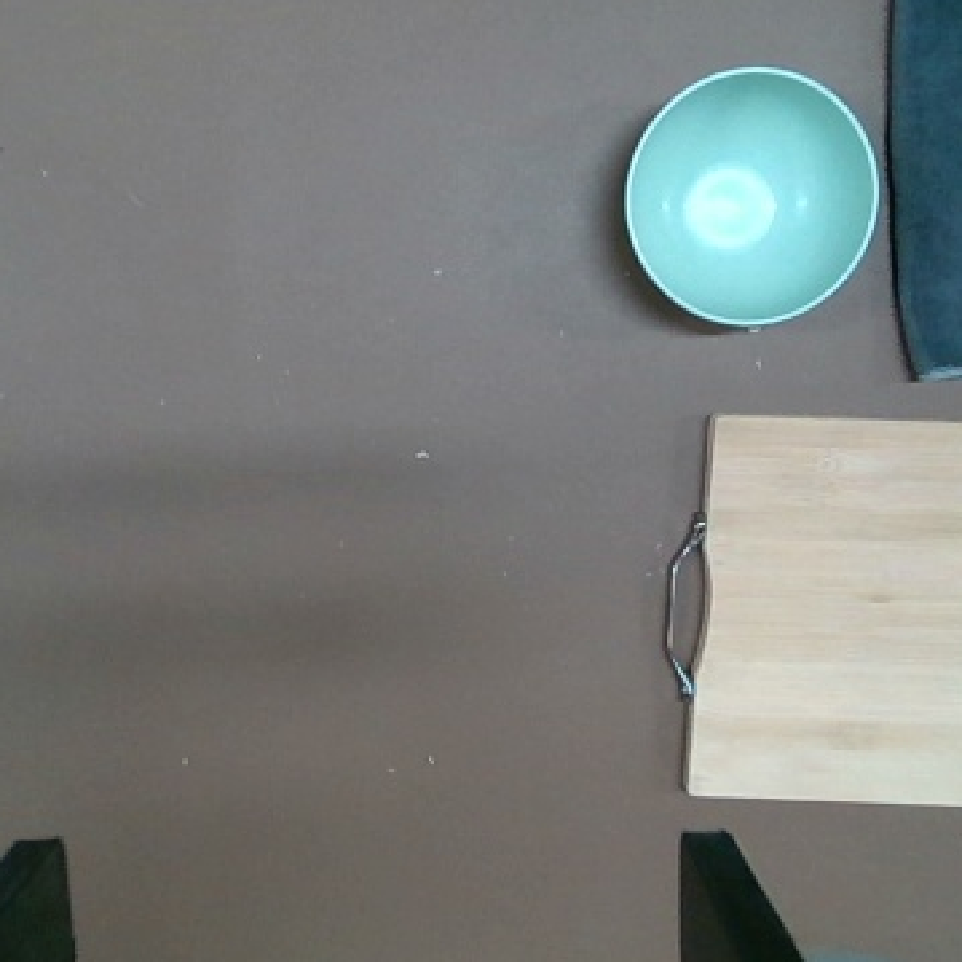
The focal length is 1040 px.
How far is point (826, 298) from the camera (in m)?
0.552
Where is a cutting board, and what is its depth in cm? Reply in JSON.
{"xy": [901, 636], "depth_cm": 62.3}
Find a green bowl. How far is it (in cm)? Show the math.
Position in the image: (751, 194)
Edge pixels: (752, 68), (752, 325)
Size in pixels = 325 - 68 = 257 px
Physical size ≈ 13.4 cm
Depth = focal length · physical size / size in pixels = 1040 · 13.4 / 257 = 54.2 cm
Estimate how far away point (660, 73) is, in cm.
58.2
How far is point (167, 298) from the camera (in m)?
0.609
